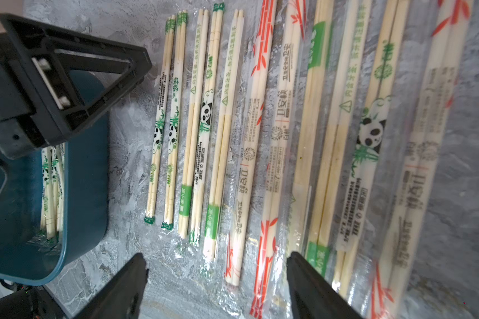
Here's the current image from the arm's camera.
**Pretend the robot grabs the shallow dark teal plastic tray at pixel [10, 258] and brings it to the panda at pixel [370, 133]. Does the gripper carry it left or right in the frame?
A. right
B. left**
A. right

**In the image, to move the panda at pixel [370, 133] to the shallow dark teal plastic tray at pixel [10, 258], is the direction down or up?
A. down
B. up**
A. down

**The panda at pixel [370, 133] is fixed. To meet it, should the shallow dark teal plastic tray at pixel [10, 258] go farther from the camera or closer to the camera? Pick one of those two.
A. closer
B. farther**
A. closer

